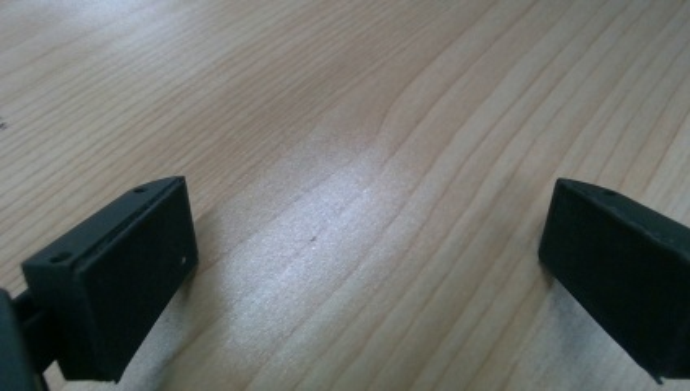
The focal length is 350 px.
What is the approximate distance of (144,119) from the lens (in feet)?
0.367

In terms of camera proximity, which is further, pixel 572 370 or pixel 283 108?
pixel 283 108

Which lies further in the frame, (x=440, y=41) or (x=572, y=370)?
(x=440, y=41)

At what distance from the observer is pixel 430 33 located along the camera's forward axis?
0.419 ft

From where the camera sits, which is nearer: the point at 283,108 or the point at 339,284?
the point at 339,284

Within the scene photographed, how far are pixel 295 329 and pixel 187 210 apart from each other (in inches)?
1.54

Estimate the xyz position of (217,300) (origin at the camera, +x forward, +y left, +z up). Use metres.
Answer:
(0.091, 0.033, -0.027)

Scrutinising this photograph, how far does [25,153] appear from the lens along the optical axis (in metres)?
0.107

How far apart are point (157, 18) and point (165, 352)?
115mm

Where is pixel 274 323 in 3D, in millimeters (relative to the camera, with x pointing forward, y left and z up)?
(89, 18, -32)

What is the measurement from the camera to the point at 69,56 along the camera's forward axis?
0.122 m

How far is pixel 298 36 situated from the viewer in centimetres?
12.6

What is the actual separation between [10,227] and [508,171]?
14.4 centimetres

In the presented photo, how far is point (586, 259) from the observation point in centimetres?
7.4

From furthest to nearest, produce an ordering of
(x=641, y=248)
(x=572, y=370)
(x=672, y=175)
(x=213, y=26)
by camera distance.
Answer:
1. (x=213, y=26)
2. (x=672, y=175)
3. (x=572, y=370)
4. (x=641, y=248)

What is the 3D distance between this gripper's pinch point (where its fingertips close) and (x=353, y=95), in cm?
3.6

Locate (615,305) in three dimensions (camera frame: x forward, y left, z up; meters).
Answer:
(0.067, -0.052, -0.021)

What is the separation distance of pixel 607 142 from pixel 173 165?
0.135m

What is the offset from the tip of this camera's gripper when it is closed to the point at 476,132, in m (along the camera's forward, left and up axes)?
(0.000, -0.032, 0.022)

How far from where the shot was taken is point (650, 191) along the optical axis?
0.343ft

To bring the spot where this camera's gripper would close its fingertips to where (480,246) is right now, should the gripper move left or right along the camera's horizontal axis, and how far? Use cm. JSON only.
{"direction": "right", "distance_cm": 2.8}

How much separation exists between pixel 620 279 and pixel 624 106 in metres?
0.079

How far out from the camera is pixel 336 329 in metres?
0.089

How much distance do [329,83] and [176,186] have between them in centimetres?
6.3

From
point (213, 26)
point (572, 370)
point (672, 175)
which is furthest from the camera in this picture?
point (213, 26)

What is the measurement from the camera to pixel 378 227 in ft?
0.326

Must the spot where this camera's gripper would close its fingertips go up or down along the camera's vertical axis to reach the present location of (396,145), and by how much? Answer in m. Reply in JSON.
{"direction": "up", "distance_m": 0.017}
